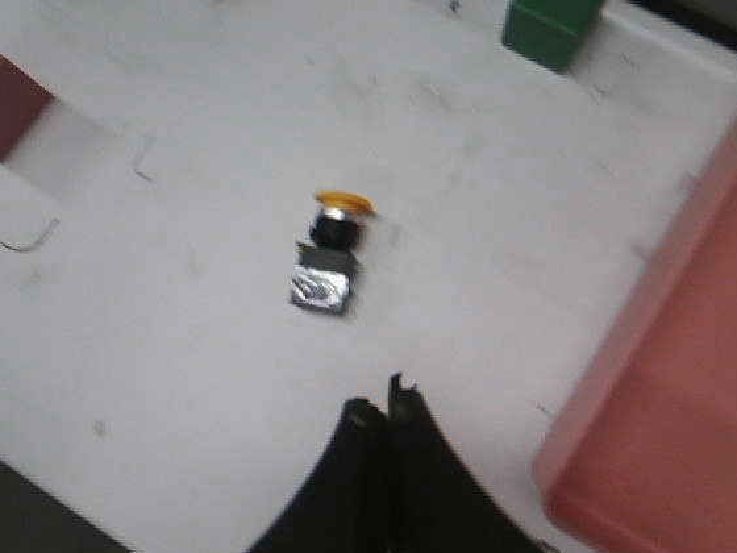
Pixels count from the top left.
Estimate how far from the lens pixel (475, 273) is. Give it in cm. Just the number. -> 42.1
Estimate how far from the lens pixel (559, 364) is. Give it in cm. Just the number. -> 40.6
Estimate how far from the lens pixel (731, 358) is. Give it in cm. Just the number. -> 39.4
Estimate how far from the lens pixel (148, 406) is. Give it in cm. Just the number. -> 42.5
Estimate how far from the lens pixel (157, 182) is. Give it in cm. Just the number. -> 45.1
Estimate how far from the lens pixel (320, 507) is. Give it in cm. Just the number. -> 7.9
